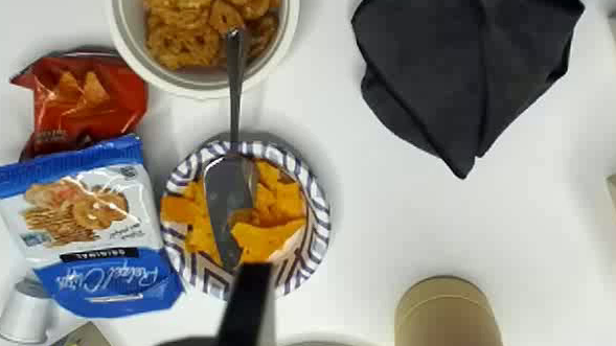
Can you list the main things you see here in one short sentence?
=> I see two bowls of snacks, a blue and white snack bag, a red snack bag, a metal utensil, a black cloth, a small silver cup-like object and a tan cylindrical object on a white surface.
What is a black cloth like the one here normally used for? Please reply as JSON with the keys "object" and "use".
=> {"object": "black cloth", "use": "wiping or covering things"}
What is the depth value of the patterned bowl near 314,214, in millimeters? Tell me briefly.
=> The depth of the patterned bowl near 314,214 is 663mm.
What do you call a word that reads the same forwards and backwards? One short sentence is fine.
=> A word that reads the same in both directions is called a palindrome.
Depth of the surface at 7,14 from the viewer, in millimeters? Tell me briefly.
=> Seen from the camera, the surface at 7,14 lies at a depth of 675mm.
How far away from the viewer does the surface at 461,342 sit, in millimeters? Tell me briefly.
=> Relative to the camera, the surface at 461,342 sits at a depth of 581mm.
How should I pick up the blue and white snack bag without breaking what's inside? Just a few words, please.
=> Gently, by its sealed edge.
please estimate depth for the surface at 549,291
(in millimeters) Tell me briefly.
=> The surface at 549,291 appears at a camera distance of 695mm.
